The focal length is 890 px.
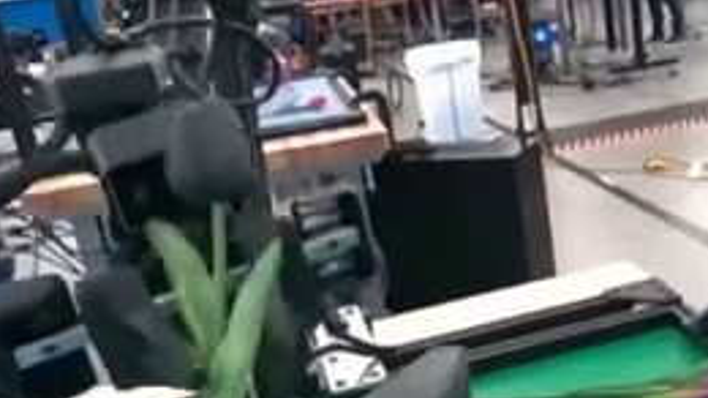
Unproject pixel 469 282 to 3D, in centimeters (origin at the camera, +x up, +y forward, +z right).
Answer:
(-28.4, 301.1, 40.0)

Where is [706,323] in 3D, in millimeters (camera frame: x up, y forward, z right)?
(-114, 764, 323)

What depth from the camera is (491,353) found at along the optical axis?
2.694ft

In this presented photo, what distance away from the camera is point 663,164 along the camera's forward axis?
4370 mm

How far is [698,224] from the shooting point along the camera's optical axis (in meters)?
3.491

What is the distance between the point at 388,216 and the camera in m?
3.035

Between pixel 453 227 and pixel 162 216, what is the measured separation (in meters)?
2.549

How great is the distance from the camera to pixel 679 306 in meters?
0.826

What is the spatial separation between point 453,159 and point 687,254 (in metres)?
1.036

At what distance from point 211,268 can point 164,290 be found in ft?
0.076

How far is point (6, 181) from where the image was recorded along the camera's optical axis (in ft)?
7.401

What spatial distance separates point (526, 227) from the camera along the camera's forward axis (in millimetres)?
2925

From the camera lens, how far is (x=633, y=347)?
79.5 cm

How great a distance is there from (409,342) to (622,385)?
24.2cm

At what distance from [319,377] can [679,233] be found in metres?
2.952

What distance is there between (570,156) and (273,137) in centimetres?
295.6

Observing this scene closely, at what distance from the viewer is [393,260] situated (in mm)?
3072

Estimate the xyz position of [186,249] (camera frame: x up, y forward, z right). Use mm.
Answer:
(-24, 437, -75)
